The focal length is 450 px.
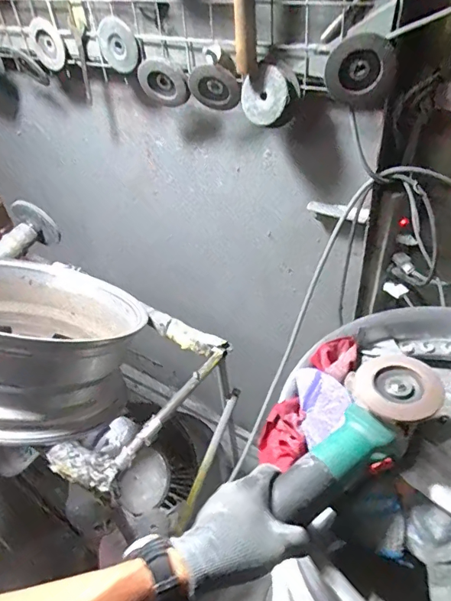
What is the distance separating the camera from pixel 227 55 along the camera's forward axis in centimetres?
72.6

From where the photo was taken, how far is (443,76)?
64.4 centimetres

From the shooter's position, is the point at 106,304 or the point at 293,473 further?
the point at 106,304

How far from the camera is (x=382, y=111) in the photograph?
657 millimetres

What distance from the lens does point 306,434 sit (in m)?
0.591

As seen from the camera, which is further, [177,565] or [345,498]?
[345,498]

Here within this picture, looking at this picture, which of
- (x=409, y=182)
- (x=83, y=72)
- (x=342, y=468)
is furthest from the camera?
(x=83, y=72)

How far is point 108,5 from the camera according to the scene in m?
0.794

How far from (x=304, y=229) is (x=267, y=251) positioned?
5.74 inches

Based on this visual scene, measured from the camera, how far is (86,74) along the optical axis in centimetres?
91.1

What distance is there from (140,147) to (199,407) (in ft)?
2.914

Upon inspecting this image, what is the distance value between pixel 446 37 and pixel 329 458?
0.575 m

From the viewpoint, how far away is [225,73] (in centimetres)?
74.3

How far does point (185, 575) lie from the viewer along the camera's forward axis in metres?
0.379

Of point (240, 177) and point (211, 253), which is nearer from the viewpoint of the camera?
point (240, 177)

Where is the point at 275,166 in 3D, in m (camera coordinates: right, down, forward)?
(0.096, -0.258, 0.862)

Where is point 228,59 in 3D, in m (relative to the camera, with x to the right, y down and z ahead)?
(0.004, -0.393, 0.732)

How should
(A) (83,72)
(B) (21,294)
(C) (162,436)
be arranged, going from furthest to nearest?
(C) (162,436) → (B) (21,294) → (A) (83,72)

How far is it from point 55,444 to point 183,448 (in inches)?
18.03

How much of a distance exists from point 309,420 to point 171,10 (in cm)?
68.7

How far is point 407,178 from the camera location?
2.279ft

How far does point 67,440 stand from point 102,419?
86 mm

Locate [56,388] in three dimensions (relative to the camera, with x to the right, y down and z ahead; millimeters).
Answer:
(-277, 144, 737)
